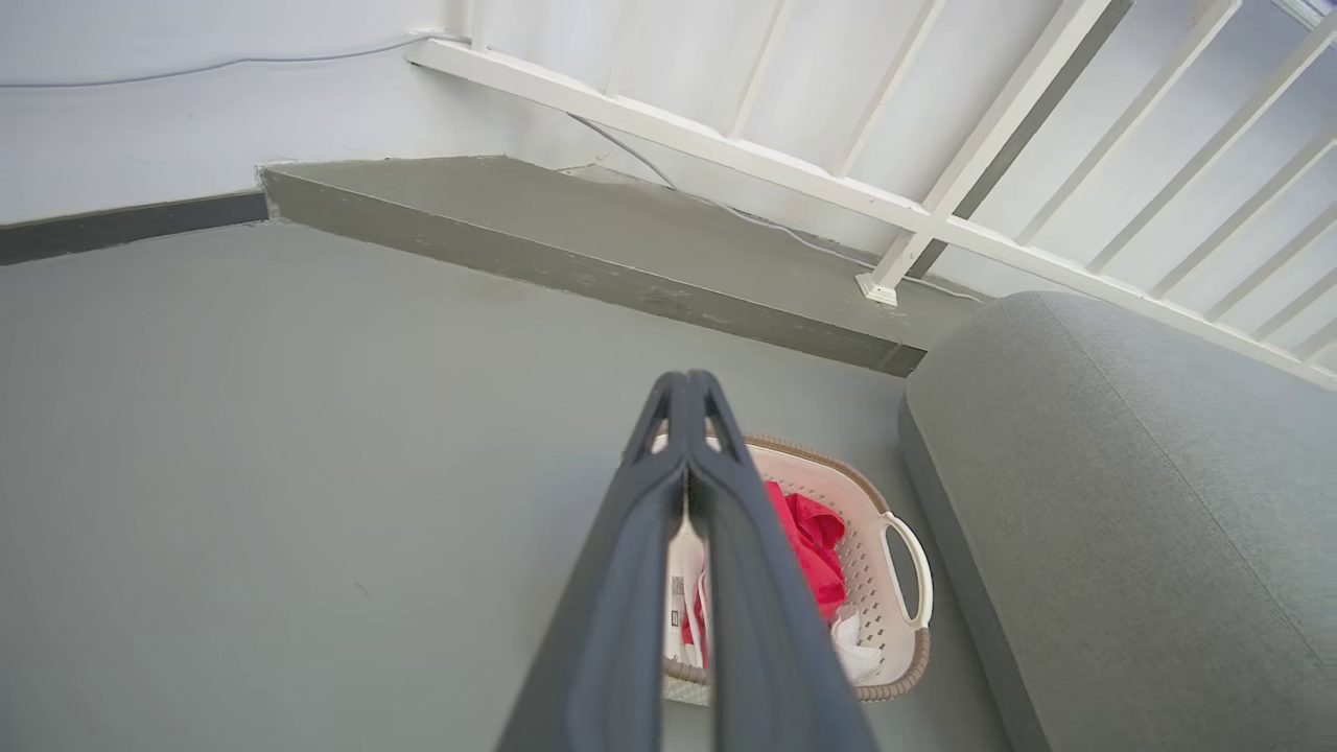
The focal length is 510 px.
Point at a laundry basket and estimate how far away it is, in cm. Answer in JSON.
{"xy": [810, 473], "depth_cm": 54.2}
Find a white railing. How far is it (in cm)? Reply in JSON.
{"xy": [466, 61], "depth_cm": 68.5}
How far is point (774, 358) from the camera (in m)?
0.856
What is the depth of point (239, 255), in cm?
63.5
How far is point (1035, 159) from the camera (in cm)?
98.7
